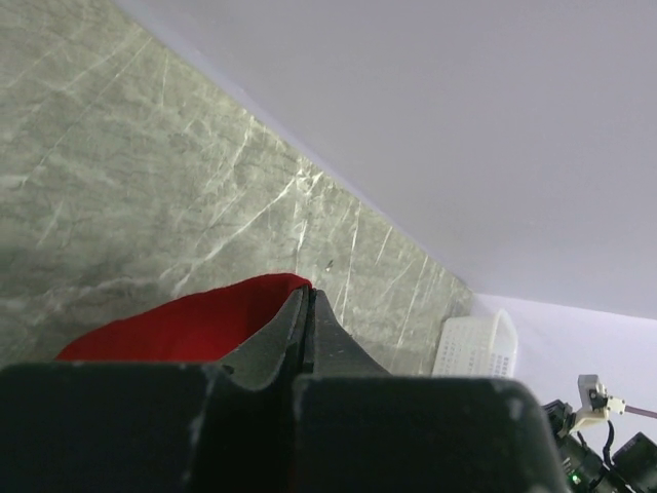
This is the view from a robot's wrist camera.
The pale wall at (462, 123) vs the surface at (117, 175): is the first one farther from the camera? yes
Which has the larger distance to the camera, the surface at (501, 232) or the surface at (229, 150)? the surface at (501, 232)
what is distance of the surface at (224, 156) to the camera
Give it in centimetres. 31.9 centimeters
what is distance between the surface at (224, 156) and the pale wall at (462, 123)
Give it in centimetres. 18.4 centimeters
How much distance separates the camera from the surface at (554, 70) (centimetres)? 22.3 centimeters
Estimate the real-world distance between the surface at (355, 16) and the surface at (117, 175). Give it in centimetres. 17.2 centimeters
